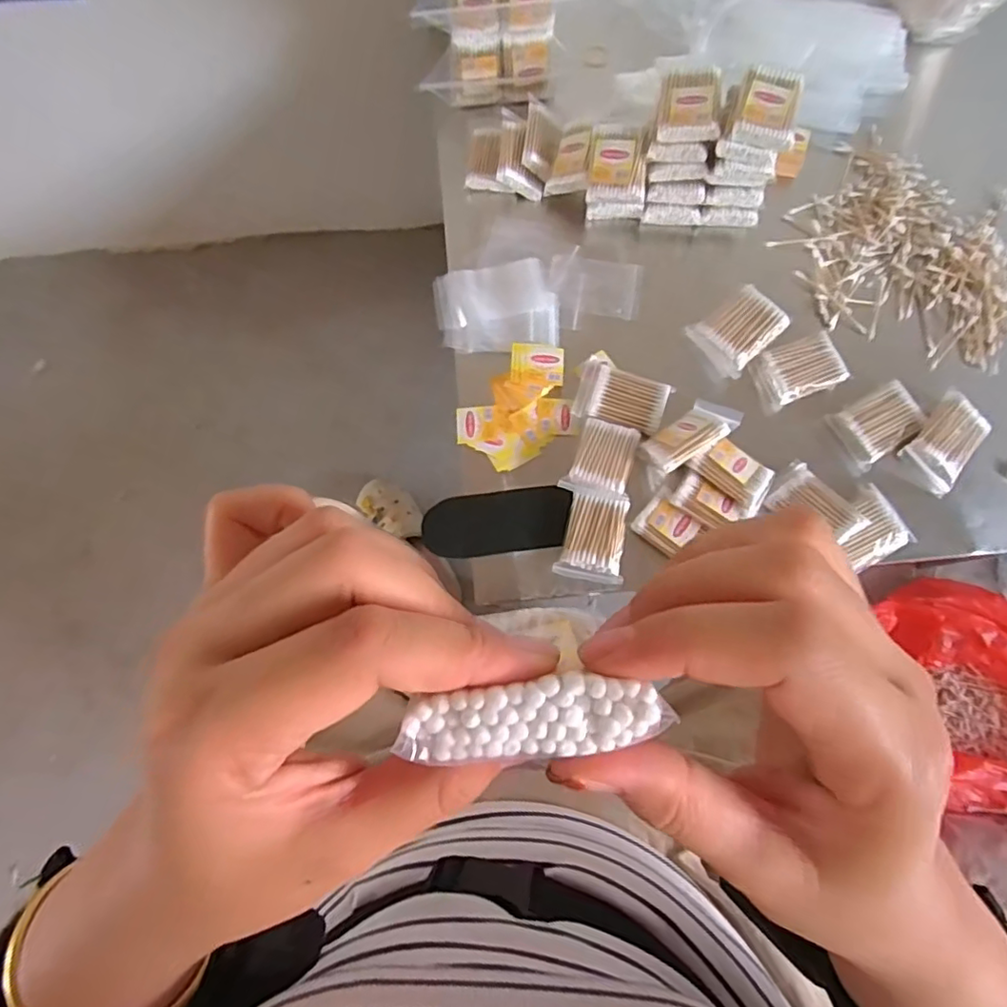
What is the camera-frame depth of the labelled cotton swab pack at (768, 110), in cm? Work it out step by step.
Edge pixels: (772, 70), (757, 147)
Physical size across the line of sight ≈ 7.4 cm
Size in pixels = √((772 − 757)² + (147 − 70)²) = 78 px
Focal length ≈ 600 px
Distance = focal length × physical size ÷ size in pixels = 600 × 7.4 ÷ 78 = 56.9 cm
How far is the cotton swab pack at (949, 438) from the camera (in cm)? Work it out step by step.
Edge pixels: (975, 408), (912, 482)
Physical size across the line of sight ≈ 9.6 cm
Size in pixels = √((975 − 912)² + (482 − 408)²) = 97 px
Distance = focal length × physical size ÷ size in pixels = 600 × 9.6 ÷ 97 = 59.4 cm
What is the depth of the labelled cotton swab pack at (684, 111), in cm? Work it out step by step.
Edge pixels: (688, 71), (688, 143)
Physical size across the line of sight ≈ 7.0 cm
Size in pixels = 143 − 71 = 72 px
Distance = focal length × physical size ÷ size in pixels = 600 × 7.0 ÷ 72 = 58.3 cm
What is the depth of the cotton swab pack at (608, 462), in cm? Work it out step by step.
Edge pixels: (612, 423), (593, 489)
Physical size across the line of sight ≈ 6.7 cm
Size in pixels = √((612 − 593)² + (489 − 423)²) = 69 px
Distance = focal length × physical size ÷ size in pixels = 600 × 6.7 ÷ 69 = 58.3 cm
